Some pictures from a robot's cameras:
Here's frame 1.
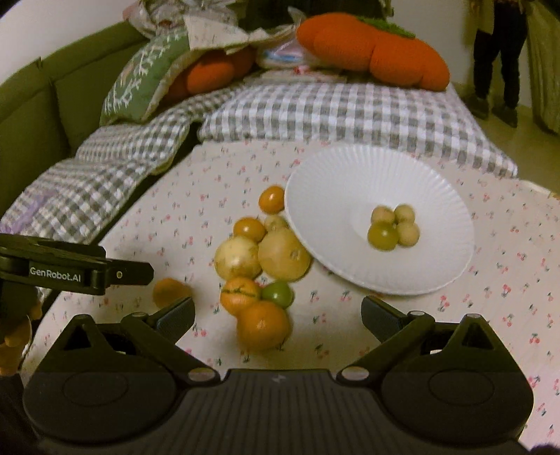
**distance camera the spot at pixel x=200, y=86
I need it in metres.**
0.569 metres, roughly.

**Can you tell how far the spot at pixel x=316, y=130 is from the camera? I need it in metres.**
Maybe 0.420 metres.

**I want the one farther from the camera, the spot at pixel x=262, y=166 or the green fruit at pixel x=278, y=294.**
The spot at pixel x=262, y=166, I'd say.

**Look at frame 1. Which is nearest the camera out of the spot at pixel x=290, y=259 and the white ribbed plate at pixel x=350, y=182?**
The spot at pixel x=290, y=259.

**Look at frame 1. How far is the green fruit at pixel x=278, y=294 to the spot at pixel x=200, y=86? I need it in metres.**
It's about 0.594 metres.

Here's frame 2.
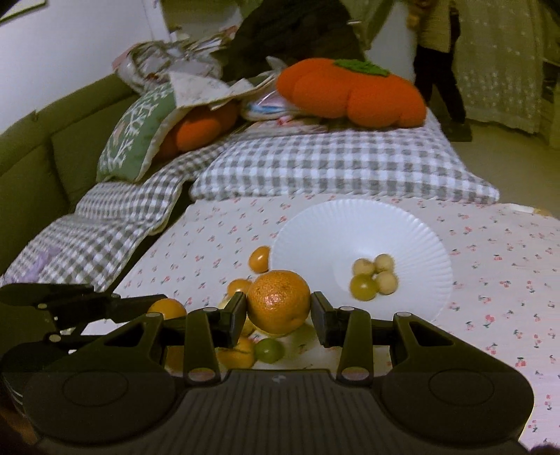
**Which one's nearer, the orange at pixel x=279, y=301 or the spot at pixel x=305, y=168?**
The orange at pixel x=279, y=301 is nearer.

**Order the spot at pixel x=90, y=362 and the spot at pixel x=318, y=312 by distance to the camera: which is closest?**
The spot at pixel x=90, y=362 is nearer.

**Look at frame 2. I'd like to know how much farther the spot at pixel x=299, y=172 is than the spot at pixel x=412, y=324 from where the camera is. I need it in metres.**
I'd say 0.383 metres.

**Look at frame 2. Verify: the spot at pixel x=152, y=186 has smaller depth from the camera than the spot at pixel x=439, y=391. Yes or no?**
No.

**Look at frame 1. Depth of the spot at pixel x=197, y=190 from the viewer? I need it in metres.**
Estimated at 0.401 metres.

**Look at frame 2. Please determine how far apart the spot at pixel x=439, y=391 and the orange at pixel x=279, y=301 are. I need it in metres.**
Roughly 0.098 metres.

